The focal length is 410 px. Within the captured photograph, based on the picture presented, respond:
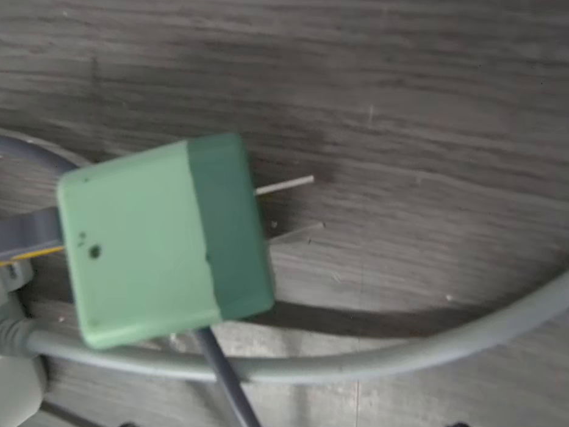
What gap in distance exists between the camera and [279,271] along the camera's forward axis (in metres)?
0.128

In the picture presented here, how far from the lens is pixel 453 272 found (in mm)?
113

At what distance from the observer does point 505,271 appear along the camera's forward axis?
11.0 cm

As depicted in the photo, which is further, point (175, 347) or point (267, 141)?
point (175, 347)

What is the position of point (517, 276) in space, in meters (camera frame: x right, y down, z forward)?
(0.063, 0.016, 0.109)

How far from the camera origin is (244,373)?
12.8 centimetres

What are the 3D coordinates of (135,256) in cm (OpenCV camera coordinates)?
(-3.6, 1.0, 10.1)

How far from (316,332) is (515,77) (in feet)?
0.286

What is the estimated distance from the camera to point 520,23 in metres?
0.093

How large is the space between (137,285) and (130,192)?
21 mm

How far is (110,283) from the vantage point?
101mm

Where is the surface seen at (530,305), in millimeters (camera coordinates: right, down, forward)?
(67, 23, 108)

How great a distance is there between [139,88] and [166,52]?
0.013 metres

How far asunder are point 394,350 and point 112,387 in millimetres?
111

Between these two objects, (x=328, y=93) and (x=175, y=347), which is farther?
(x=175, y=347)

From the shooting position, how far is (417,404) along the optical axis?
0.421 ft

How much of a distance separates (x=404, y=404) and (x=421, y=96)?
0.291 ft

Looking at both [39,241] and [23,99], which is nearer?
[39,241]

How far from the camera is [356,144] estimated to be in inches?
4.37

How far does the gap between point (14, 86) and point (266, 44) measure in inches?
3.38

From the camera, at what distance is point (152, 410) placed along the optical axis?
0.524 ft
